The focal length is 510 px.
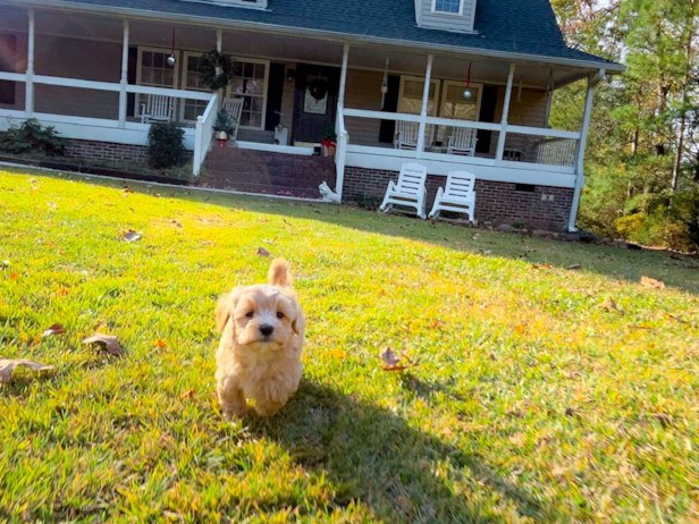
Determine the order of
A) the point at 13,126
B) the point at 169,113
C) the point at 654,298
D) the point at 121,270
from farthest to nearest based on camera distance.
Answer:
1. the point at 169,113
2. the point at 13,126
3. the point at 654,298
4. the point at 121,270

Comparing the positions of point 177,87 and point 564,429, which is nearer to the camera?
point 564,429

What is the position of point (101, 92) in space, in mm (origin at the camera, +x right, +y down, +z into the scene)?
(-7755, -5301, 14952)

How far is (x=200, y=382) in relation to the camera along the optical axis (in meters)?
2.46

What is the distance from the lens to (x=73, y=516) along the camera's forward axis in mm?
1512

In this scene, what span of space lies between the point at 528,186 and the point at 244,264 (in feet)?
36.0

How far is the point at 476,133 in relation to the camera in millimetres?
15992

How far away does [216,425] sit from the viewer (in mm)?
2152

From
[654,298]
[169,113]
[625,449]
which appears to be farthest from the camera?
[169,113]

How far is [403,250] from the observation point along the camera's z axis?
669 cm

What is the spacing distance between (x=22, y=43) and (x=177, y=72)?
4627mm

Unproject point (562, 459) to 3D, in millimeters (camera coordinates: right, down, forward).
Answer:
(872, 821, 2257)

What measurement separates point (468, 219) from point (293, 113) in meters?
6.80

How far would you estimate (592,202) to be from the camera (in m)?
17.3

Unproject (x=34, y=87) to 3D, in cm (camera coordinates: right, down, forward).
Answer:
(-978, -541, 1464)

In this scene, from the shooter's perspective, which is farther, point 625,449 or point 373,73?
point 373,73

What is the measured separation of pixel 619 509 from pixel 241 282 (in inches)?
114

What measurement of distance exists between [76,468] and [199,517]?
480 mm

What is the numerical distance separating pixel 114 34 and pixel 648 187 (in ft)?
54.5

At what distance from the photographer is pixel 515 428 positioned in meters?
2.48

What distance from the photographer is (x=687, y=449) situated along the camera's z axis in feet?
8.01

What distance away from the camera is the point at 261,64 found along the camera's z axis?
15.5 m

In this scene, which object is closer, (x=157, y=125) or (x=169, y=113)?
(x=157, y=125)
